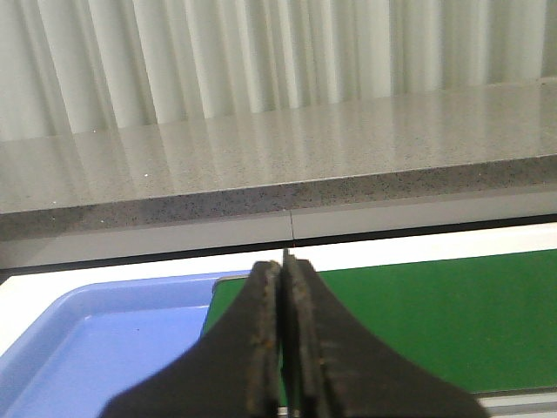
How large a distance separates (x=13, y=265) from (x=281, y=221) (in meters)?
0.392

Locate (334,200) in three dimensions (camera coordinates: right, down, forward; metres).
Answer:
(0.073, 0.015, 0.564)

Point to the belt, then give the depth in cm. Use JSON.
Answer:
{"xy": [418, 322], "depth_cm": 31.6}

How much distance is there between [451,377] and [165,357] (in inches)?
10.27

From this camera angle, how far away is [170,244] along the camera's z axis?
0.603 m

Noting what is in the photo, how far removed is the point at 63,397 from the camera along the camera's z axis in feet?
1.237

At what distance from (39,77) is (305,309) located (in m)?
1.194

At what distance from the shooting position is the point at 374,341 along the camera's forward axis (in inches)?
2.84

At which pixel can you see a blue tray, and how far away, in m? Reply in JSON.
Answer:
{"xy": [104, 348], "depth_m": 0.434}

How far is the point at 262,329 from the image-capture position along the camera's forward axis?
77 millimetres

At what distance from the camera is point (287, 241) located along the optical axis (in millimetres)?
598

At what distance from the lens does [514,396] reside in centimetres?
24.6

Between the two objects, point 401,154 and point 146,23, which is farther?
point 146,23

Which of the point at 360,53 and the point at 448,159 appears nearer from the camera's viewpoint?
the point at 448,159

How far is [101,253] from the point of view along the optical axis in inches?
24.01

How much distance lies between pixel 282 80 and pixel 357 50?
0.195 metres

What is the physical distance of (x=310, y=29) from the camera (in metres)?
1.033

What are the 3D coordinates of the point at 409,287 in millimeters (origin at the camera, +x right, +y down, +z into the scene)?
(108, 81, 356)

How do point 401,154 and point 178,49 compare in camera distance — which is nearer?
point 401,154
